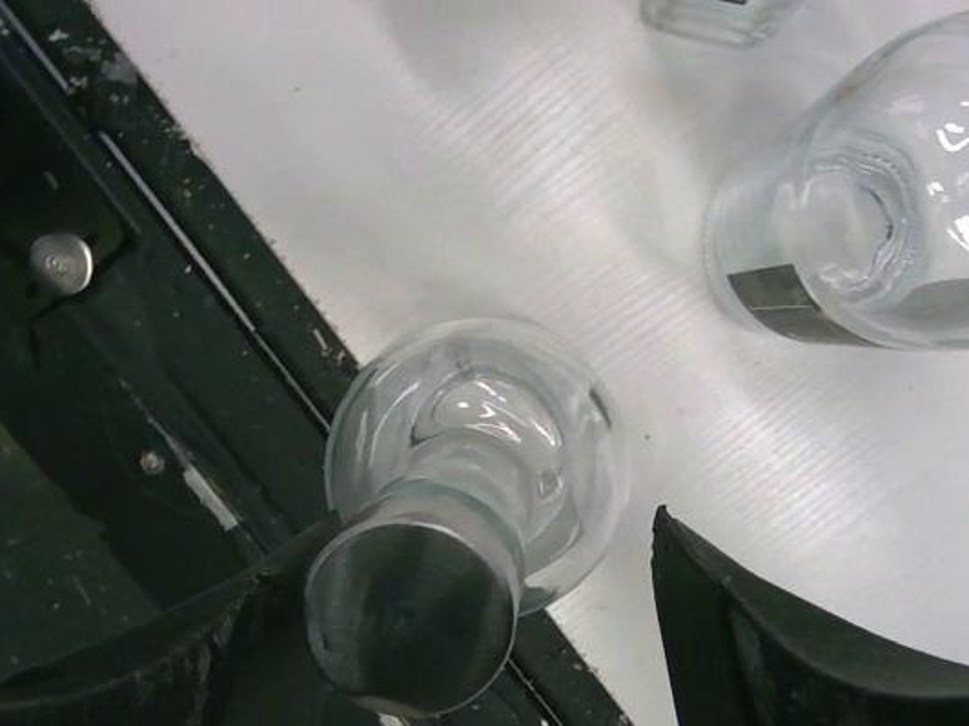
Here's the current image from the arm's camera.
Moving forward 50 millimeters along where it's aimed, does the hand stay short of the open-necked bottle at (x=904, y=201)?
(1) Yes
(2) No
1
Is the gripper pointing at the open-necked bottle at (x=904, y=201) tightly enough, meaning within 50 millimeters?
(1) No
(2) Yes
1
